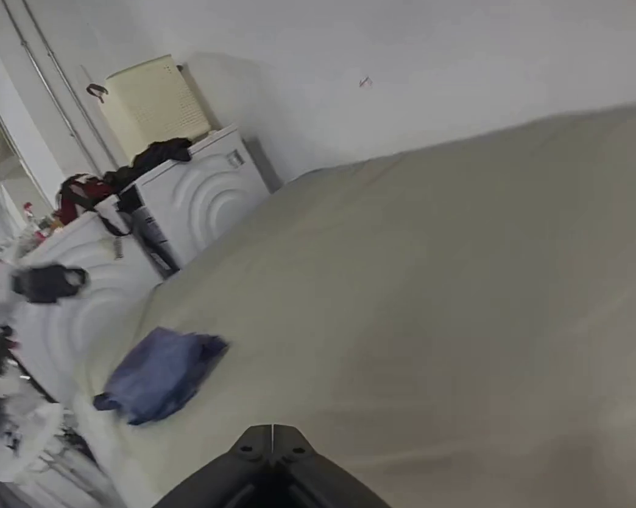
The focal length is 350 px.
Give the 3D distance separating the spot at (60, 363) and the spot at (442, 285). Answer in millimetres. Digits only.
1092

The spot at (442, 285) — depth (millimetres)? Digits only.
437

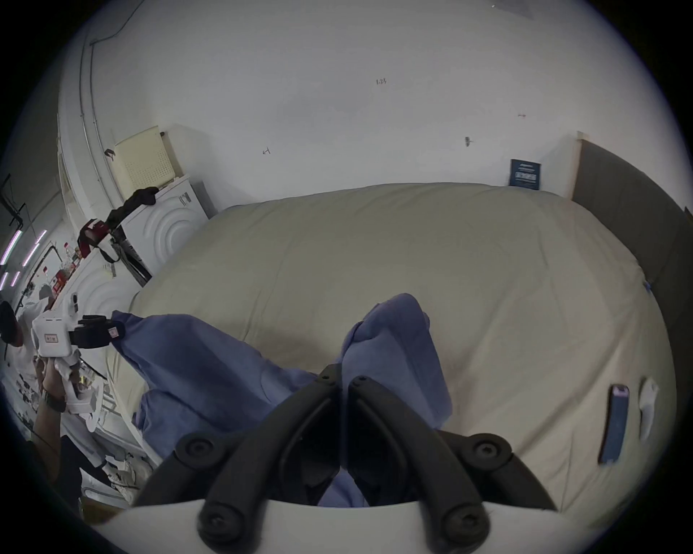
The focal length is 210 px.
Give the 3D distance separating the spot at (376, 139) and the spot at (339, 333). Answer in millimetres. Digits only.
835

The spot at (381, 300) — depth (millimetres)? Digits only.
375

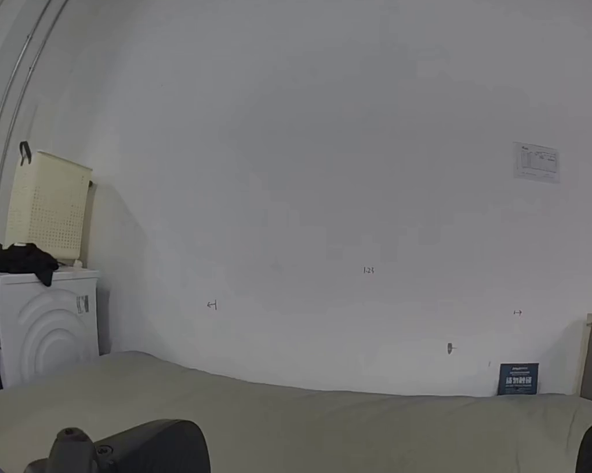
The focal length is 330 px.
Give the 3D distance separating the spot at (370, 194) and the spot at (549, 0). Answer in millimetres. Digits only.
1534

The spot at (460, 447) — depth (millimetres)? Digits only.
657

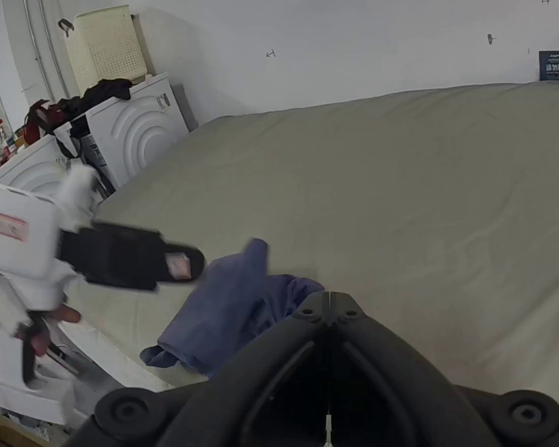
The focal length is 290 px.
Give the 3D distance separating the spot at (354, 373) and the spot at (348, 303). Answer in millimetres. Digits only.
27

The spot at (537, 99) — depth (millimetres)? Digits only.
596

